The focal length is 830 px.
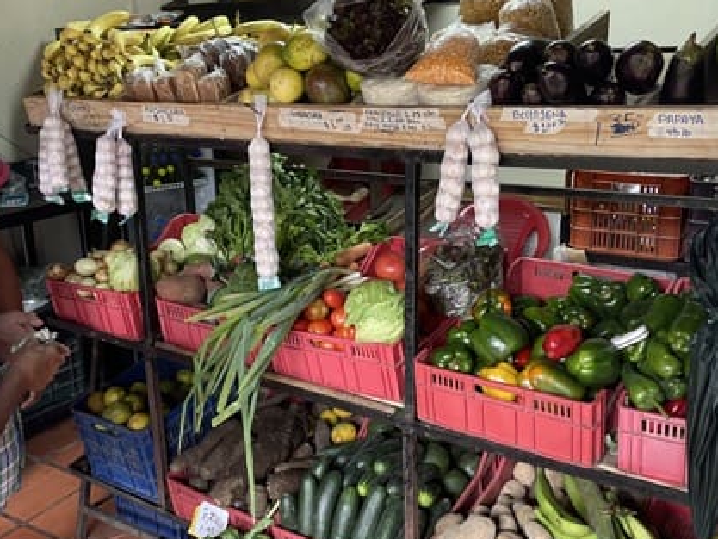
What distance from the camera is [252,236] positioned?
2759mm

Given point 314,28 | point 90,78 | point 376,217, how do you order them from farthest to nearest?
point 376,217 > point 90,78 > point 314,28

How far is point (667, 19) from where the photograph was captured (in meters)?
4.64

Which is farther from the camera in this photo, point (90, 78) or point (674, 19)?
point (674, 19)

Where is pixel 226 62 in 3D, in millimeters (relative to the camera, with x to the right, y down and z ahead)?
(-413, -642, 2575)

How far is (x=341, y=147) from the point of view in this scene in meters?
2.17

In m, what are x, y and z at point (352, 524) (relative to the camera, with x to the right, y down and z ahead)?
(-0.02, 0.78, 2.53)

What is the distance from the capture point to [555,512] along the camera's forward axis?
7.57ft

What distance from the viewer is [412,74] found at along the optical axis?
2.02 meters

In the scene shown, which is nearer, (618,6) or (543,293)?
(543,293)

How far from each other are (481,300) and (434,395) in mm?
354

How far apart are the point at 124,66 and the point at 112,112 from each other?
0.21 metres

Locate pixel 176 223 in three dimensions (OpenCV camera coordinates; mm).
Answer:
(-756, -192, 3414)

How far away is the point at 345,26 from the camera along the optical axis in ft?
6.99

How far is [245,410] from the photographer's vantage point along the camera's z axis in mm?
2403

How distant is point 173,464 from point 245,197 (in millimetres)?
1002

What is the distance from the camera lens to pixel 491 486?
251 centimetres

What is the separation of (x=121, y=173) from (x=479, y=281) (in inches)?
45.7

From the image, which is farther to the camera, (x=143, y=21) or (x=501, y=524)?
(x=143, y=21)

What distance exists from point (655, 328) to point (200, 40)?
1.92 metres

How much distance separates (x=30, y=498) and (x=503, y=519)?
2348 mm

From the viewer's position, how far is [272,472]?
110 inches

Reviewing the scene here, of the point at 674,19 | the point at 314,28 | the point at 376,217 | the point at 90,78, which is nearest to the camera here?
the point at 314,28
